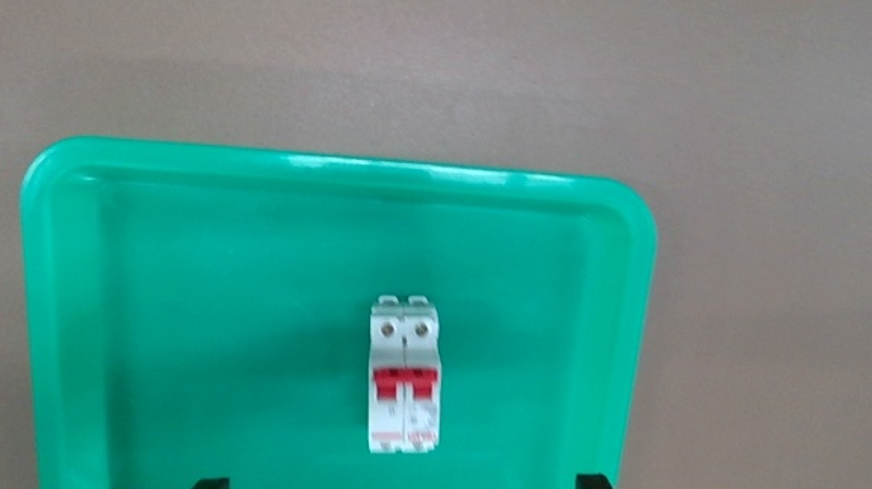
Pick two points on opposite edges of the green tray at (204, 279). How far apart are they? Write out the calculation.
True span ≈ 32.9 cm
Edges: (31, 353), (627, 402)
Span in pixels = √((627 - 31)² + (402 - 353)²) = 598 px
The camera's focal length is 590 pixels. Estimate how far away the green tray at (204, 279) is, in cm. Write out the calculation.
Distance from the camera = focal length × true span / span in pixels = 590 × 32.9 / 598 = 32.5 cm
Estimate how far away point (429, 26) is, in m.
0.314
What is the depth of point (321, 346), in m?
0.348
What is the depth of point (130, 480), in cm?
35.7
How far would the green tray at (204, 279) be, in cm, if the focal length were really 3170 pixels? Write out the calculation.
Distance from the camera = focal length × true span / span in pixels = 3170 × 32.9 / 598 = 174.4 cm
